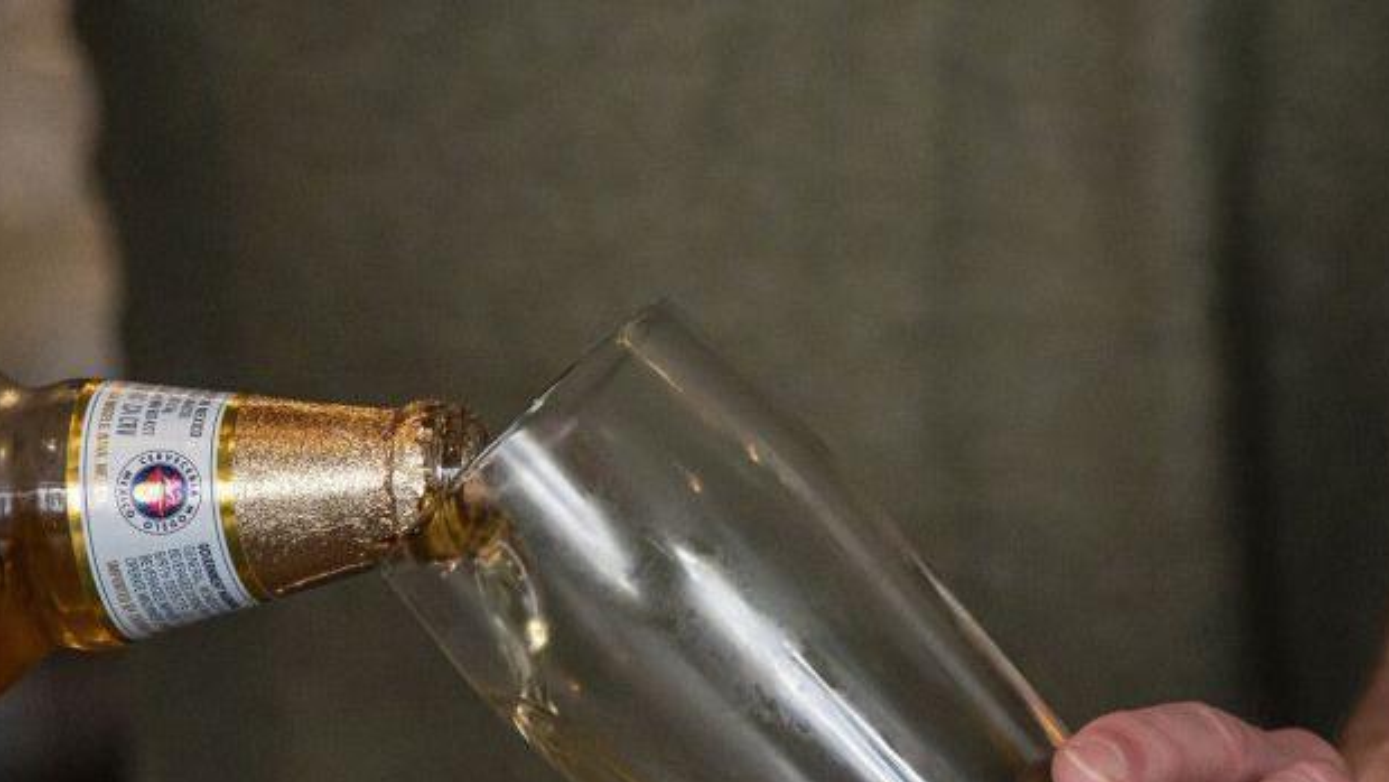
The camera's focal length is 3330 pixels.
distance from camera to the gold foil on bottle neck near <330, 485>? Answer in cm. I'd estimate 56.2 centimetres.
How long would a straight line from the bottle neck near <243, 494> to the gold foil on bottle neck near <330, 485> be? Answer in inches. 0.6 inches
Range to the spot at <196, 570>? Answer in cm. 56.7 centimetres, roughly.
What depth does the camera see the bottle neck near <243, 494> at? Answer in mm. Depth: 564 millimetres.
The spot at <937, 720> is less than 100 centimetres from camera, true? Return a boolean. true
